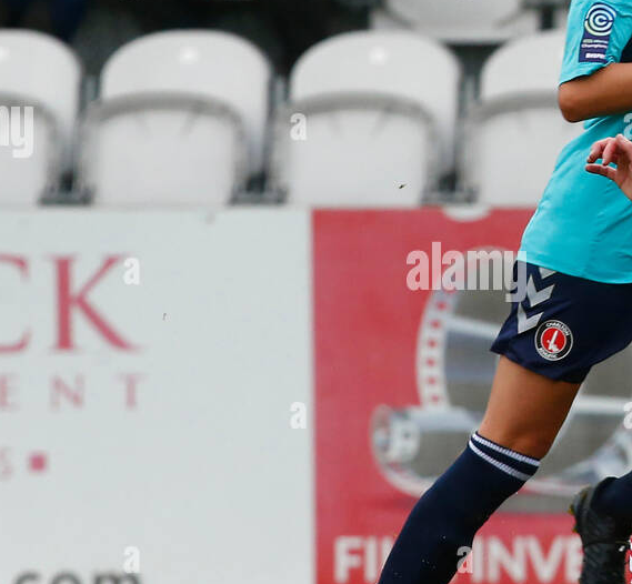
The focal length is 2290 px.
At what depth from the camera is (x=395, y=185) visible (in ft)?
32.9

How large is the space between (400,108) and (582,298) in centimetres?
498

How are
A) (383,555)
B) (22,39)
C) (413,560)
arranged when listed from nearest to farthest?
(413,560) < (383,555) < (22,39)

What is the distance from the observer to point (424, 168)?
10.2m

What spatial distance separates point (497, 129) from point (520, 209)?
96 centimetres

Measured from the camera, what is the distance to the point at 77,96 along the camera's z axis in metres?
10.8

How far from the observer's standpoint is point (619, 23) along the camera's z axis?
206 inches

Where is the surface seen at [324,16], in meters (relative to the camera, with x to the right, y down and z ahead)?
(0.04, -1.35, 11.24)

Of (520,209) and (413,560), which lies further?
(520,209)

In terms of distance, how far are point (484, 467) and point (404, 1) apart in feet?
21.7

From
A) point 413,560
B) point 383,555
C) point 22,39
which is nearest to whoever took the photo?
point 413,560

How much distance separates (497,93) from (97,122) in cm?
183

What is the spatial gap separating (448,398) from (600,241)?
153 inches

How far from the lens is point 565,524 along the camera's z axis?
9.21 meters

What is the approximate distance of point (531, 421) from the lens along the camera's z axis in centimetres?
534

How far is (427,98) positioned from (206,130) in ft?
3.34

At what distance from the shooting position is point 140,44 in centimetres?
1099

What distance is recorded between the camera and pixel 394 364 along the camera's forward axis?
930cm

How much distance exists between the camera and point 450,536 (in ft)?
17.6

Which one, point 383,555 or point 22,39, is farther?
point 22,39

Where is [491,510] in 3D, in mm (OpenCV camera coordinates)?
(420, 523, 5462)

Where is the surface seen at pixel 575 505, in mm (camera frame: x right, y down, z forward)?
(668, 550, 5848)

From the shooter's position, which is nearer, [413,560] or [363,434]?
[413,560]
